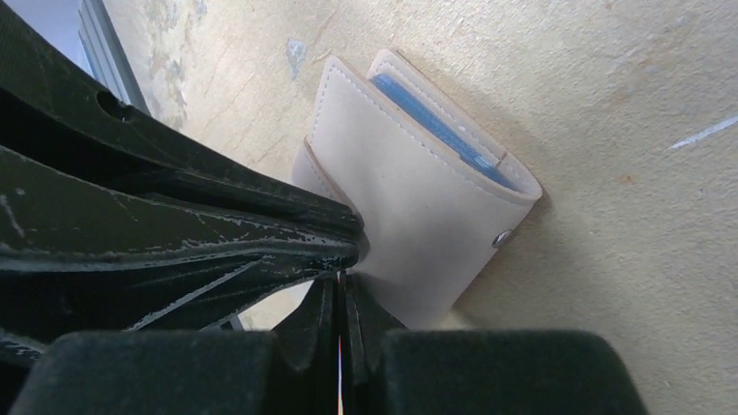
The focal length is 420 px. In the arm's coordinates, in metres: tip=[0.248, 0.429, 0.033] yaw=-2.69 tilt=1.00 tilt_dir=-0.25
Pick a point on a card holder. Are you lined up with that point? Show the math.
Card holder: at (398, 156)
Where the gripper would land if lowered straight down: (393, 272)
Offset right in the picture ≈ 0.022 m
Offset up in the picture ≈ 0.048 m
Picture right, in the arm's axes = (cos(yaw), sin(yaw)) = (cos(-2.69), sin(-2.69)) = (-0.900, -0.436)
Picture up, in the arm's axes = (-sin(yaw), cos(yaw)) = (0.436, -0.900)
Move = offset right · picture right + offset up · picture up = 0.022 · (-0.900, -0.436) + 0.048 · (0.436, -0.900) = (0.001, -0.053) m
New position = tip + move = (0.248, 0.429) + (0.001, -0.053) = (0.249, 0.376) m
Distance to move = √(0.001² + (-0.053)²) = 0.053 m
Lined up (within 0.02 m)? 0.053 ≥ 0.02, so no
